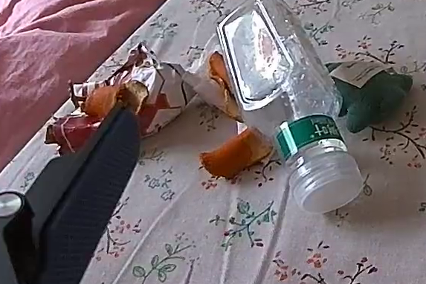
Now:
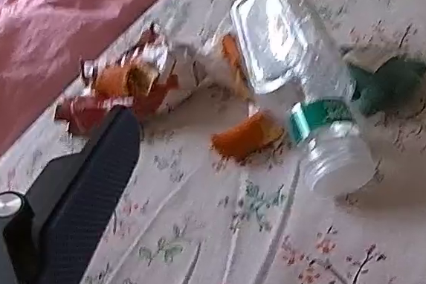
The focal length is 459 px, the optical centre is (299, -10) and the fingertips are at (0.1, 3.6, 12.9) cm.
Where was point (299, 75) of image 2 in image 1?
[287, 92]
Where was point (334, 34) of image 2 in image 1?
[320, 51]
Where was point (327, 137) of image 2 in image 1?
[315, 154]
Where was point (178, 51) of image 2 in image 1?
[166, 71]
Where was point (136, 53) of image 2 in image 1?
[125, 73]
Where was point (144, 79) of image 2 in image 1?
[134, 98]
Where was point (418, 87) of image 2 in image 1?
[404, 101]
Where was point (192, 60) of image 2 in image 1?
[181, 79]
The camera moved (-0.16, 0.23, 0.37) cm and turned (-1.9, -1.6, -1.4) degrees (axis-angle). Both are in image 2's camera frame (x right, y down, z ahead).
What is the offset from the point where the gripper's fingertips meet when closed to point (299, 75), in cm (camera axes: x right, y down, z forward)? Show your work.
In image 1: (287, 92)
Lens distortion: small
Without the rotation = (287, 92) rotated by (1.9, 1.6, 1.4) degrees = (298, 76)
Parallax in x = 298 - 299 = -1 px, too small to triangulate
Estimated depth ≈ 26.5 cm
Right of the camera = (x - centre x) · depth / focal length = (299 - 299) · 26.5 / 459 = 0.0 cm
Down from the camera = (y - centre y) · depth / focal length = (75 - (-10)) · 26.5 / 459 = 4.9 cm
Offset = (right, down, depth) - fingertips = (0.0, 4.9, 26.5) - (0.1, 3.6, 12.9) = (-0.1, 1.3, 13.6) cm
If I closed now, would that point be between the fingertips? no
